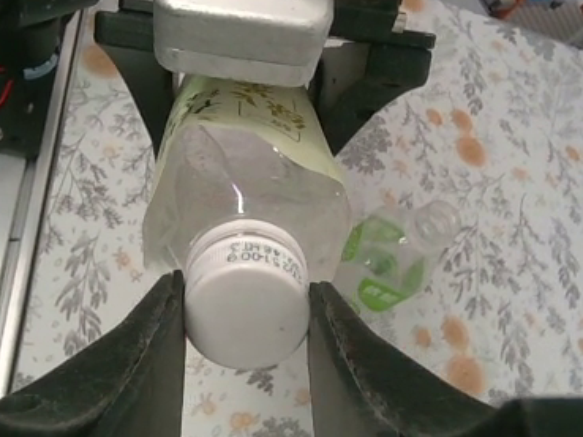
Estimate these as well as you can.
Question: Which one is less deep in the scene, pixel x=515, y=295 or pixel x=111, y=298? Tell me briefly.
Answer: Pixel x=111, y=298, it seems.

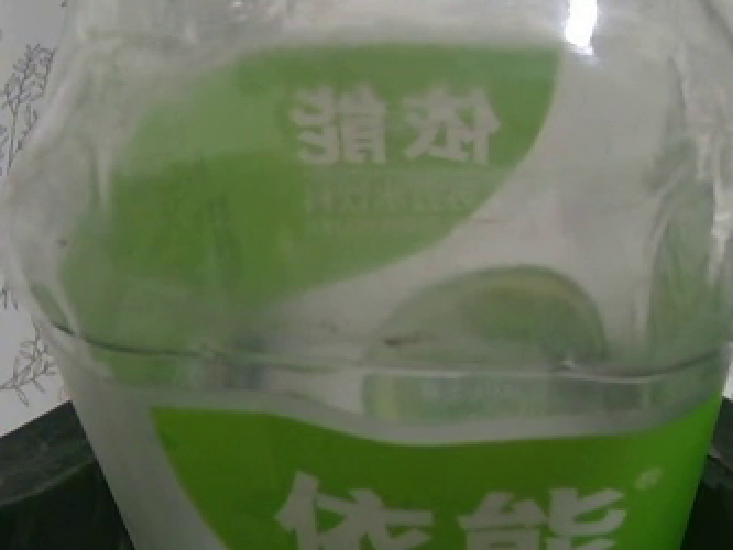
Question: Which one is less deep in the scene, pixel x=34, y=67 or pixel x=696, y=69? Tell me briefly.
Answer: Pixel x=696, y=69, it seems.

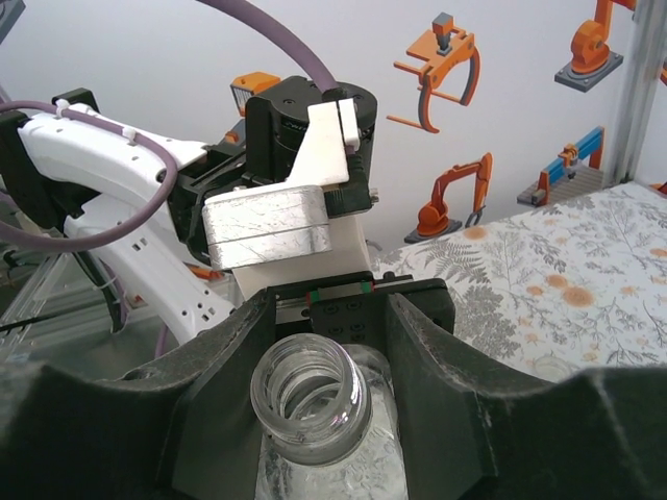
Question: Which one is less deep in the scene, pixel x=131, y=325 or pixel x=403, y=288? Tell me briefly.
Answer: Pixel x=403, y=288, it seems.

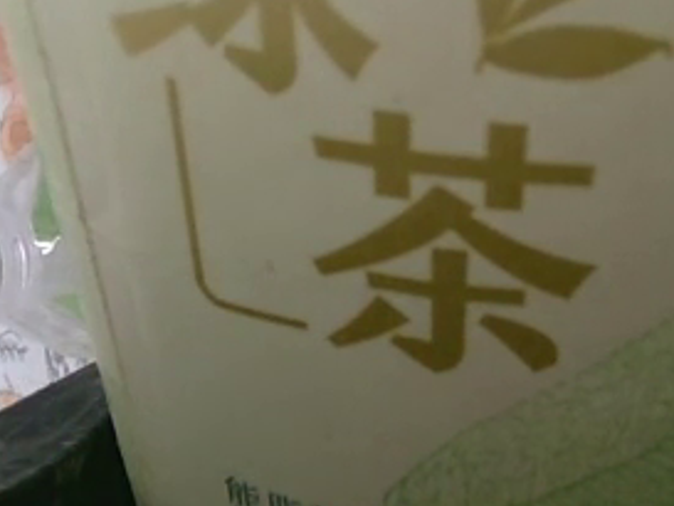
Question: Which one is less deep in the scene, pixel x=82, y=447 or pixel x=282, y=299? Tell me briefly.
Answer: Pixel x=282, y=299, it seems.

